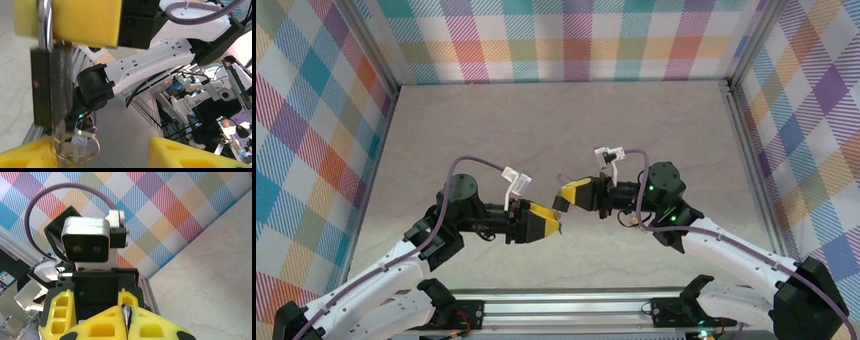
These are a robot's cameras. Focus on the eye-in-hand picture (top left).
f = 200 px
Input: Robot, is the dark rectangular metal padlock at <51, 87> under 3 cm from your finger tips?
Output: no
